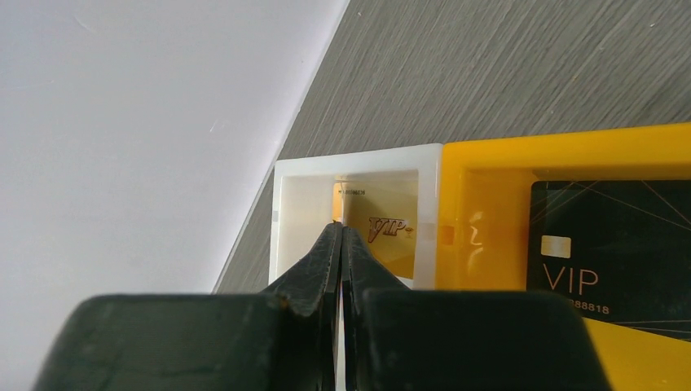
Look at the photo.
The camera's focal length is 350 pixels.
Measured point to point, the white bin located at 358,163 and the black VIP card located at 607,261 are 11.0 cm apart.
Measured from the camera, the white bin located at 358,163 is 17.2 cm away.
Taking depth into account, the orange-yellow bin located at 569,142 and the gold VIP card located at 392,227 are 10.5 cm apart.
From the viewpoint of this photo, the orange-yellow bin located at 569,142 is 10.4 cm away.
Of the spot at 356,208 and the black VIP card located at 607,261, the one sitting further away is the spot at 356,208.
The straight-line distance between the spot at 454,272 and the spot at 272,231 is 12.7 cm.
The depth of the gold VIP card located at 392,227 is 19.4 cm.
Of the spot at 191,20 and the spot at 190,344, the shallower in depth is the spot at 190,344.
